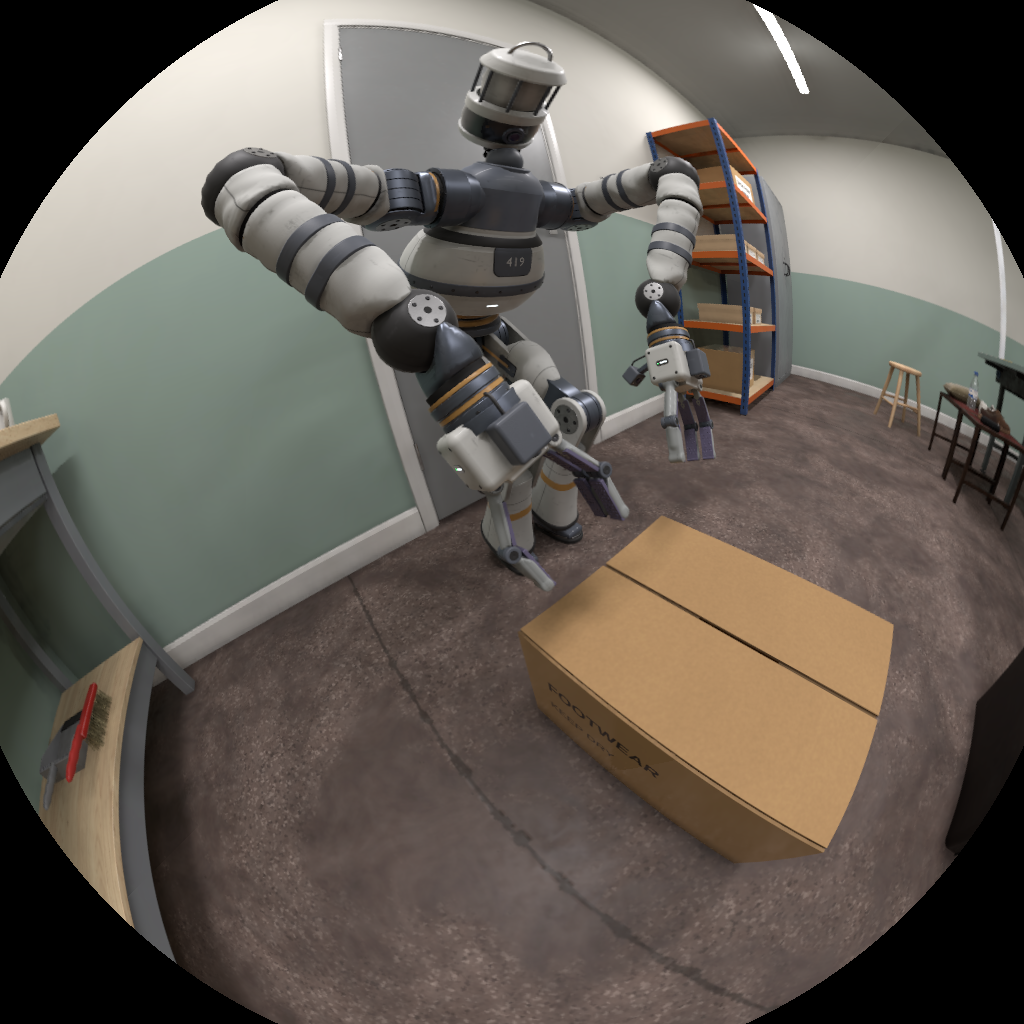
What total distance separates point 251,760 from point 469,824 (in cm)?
51.8

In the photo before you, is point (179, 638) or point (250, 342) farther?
point (179, 638)

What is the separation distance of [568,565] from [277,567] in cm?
84.6

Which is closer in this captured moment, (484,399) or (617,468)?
(484,399)

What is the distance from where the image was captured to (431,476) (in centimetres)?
107.2

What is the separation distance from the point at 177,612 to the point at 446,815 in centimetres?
95.8

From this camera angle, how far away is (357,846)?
327 mm

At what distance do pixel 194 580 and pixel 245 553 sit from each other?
0.657 ft

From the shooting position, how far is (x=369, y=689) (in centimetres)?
62.3

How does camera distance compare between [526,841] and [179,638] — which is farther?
[179,638]

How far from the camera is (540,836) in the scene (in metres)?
0.34

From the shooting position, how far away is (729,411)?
1.67 meters

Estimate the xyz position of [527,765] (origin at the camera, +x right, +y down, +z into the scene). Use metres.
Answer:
(0.026, 0.424, 0.457)

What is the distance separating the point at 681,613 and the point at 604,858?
0.39 meters

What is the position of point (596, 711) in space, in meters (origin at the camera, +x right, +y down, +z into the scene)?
(0.098, 0.230, 0.337)

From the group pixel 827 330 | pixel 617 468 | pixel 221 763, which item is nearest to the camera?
pixel 221 763

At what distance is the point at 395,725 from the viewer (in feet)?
1.79

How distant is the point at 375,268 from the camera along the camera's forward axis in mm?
183

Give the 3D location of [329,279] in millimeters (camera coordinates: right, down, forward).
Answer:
(-129, -164, 176)

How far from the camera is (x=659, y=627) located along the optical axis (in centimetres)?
37.9

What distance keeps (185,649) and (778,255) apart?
13.382 ft

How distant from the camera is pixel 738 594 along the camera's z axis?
1.267 ft

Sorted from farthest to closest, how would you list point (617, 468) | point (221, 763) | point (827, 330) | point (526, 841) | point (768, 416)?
point (827, 330), point (768, 416), point (617, 468), point (221, 763), point (526, 841)
